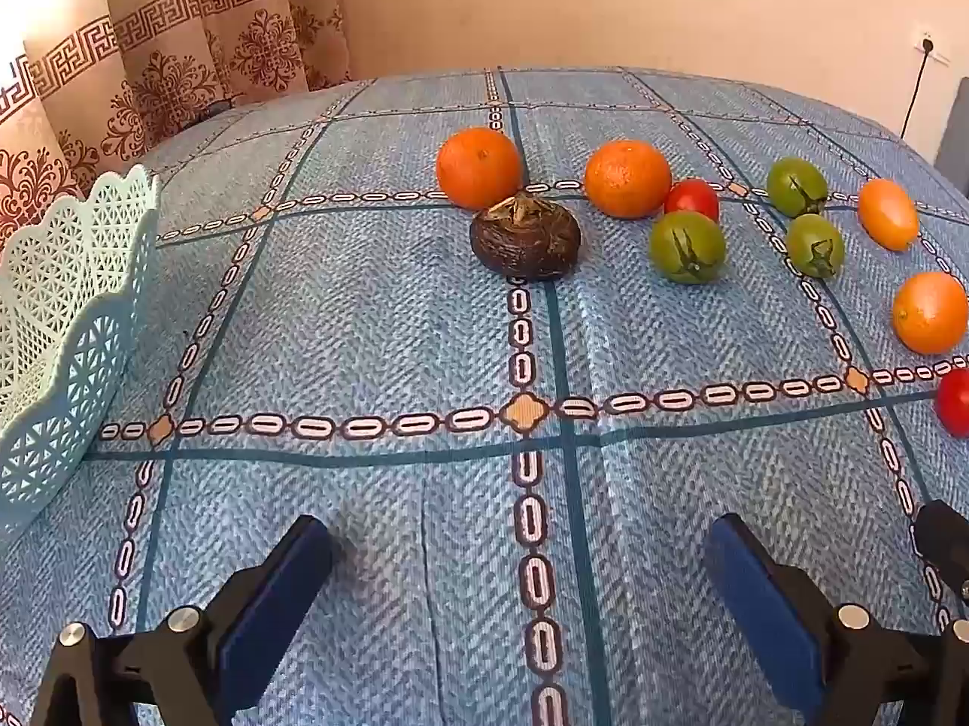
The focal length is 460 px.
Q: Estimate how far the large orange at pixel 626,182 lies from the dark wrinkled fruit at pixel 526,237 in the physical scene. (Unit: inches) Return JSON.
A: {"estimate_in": 2.2}
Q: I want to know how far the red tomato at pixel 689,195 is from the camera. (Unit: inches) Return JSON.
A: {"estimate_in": 6.7}
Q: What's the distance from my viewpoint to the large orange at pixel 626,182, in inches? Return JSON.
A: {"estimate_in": 6.9}
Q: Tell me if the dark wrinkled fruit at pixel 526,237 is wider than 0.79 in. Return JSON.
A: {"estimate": true}
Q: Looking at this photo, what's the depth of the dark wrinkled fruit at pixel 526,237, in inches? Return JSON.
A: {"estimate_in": 6.1}
